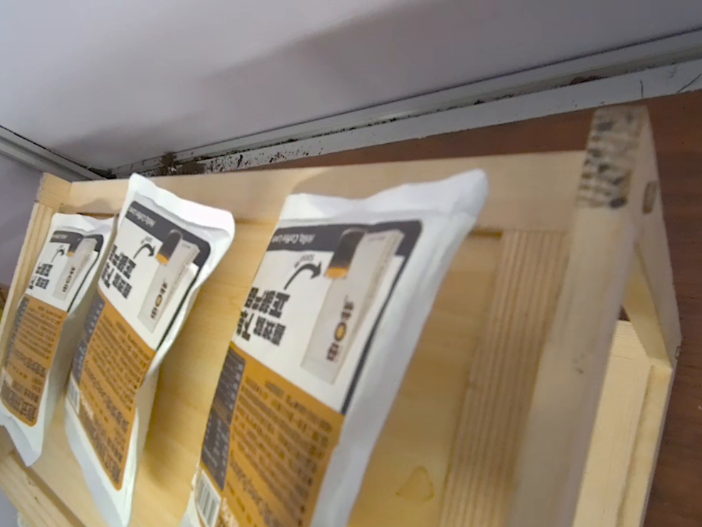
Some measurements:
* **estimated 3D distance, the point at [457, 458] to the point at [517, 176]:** 6.3 cm
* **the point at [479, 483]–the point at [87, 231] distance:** 21.9 cm
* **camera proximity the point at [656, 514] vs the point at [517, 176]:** the point at [517, 176]
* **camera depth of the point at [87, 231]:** 23.5 cm
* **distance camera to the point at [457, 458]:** 11.2 cm
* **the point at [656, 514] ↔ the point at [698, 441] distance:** 4.0 cm
